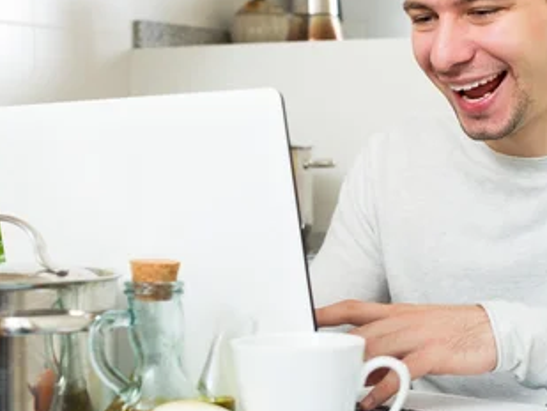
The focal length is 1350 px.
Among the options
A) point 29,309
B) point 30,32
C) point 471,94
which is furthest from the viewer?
point 30,32

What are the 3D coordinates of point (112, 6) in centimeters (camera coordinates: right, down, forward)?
(-33, -41, 279)

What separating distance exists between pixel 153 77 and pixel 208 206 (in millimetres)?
1749

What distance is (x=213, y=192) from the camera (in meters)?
1.12

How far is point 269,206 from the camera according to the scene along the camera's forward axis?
1096mm

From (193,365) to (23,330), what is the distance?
19cm

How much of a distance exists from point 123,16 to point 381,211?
44.2 inches

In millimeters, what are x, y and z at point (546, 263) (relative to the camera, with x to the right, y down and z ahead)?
(356, 75, 1747)

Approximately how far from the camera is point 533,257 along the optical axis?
175 cm

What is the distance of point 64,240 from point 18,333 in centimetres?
21

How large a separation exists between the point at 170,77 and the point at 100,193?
66.1 inches

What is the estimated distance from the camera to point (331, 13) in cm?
308

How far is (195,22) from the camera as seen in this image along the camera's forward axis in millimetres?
3075

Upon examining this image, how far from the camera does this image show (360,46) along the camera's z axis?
2.77m

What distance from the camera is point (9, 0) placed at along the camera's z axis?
2473mm

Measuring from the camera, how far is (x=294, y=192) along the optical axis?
1.09 m

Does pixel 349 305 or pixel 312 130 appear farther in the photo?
pixel 312 130

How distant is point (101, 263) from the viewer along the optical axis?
1.21 metres

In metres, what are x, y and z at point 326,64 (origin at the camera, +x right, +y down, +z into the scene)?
(0.11, -0.29, 2.80)

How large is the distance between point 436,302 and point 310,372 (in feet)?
2.88

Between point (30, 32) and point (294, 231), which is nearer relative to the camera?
point (294, 231)

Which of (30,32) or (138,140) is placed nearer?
(138,140)

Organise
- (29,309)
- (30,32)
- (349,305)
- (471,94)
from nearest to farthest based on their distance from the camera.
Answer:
(29,309)
(349,305)
(471,94)
(30,32)
